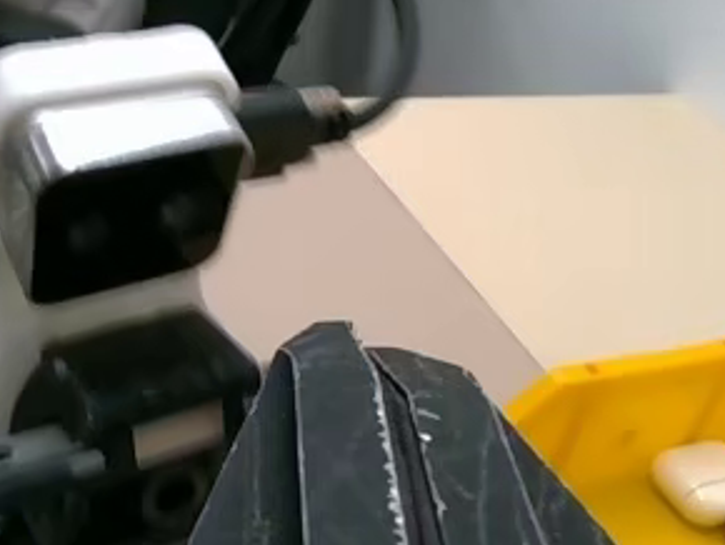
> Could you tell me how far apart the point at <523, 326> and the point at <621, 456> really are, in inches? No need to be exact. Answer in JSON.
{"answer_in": 5}
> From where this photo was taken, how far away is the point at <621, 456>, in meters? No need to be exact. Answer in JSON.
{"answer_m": 0.48}
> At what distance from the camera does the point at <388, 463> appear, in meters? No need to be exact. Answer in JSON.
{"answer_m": 0.07}
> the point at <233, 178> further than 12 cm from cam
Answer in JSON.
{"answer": true}
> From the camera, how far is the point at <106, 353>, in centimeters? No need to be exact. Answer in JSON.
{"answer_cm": 20}
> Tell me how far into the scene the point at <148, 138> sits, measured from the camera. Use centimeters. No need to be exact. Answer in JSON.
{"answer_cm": 18}
